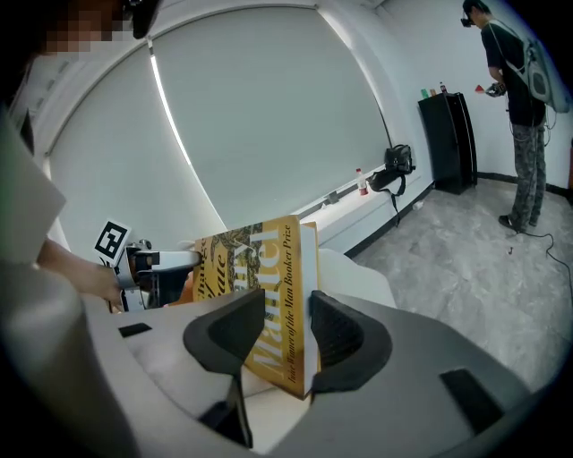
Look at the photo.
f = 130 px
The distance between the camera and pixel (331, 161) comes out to 96.0 centimeters.
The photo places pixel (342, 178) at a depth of 102.2 centimeters.
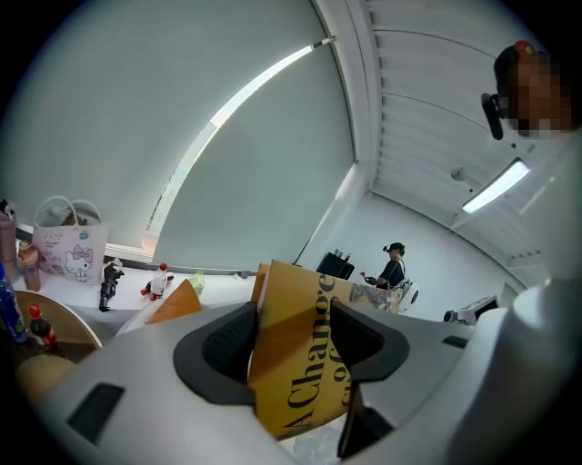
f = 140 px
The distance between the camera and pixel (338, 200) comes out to 202.9 centimeters.
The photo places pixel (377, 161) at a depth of 204.1 centimeters.
